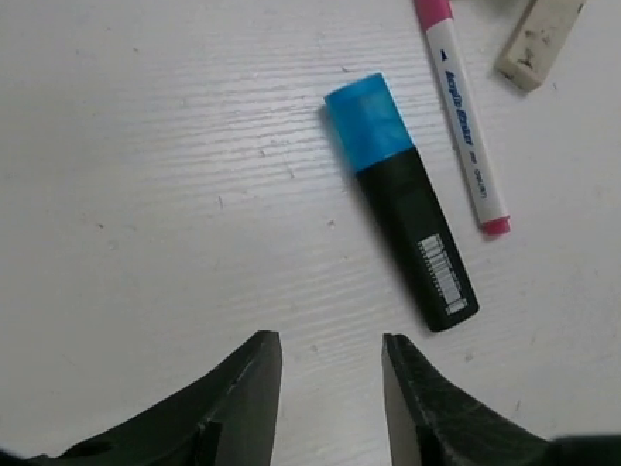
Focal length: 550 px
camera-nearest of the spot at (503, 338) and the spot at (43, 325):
The spot at (43, 325).
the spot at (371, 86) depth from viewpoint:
219 mm.
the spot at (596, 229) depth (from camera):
249 mm.
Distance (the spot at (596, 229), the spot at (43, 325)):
237 mm.
